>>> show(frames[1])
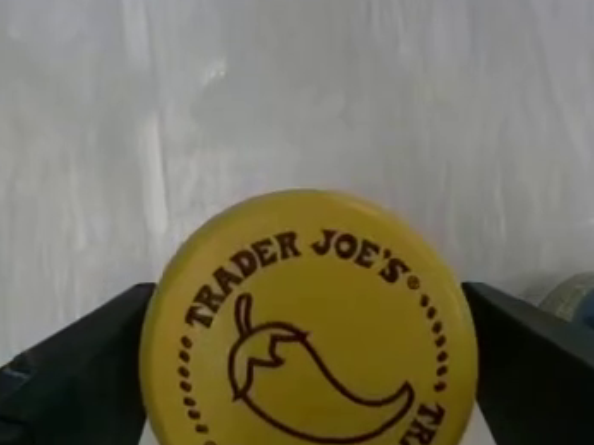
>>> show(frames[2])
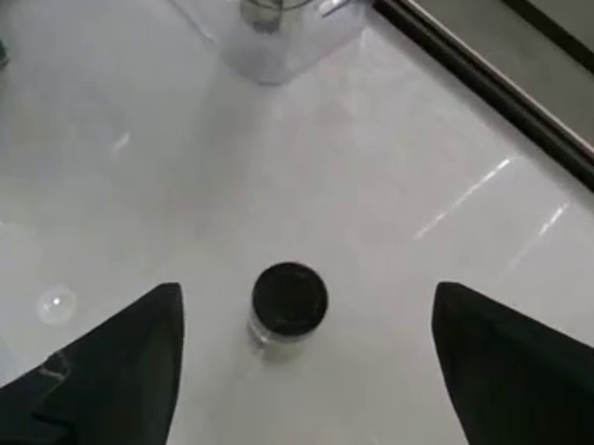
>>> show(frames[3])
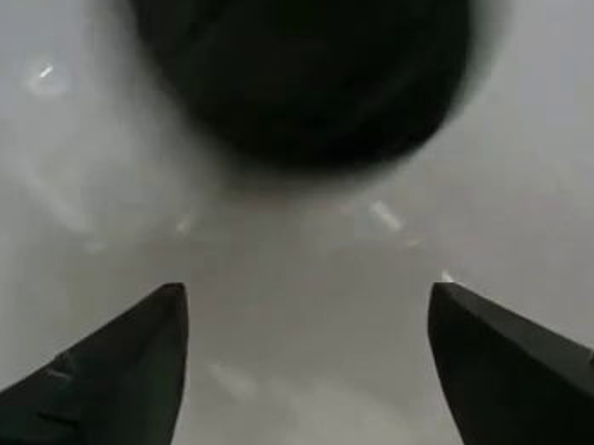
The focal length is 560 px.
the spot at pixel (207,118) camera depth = 16.5 cm
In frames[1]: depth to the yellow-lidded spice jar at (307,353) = 7.8 cm
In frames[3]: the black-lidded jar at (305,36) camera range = 16.3 cm
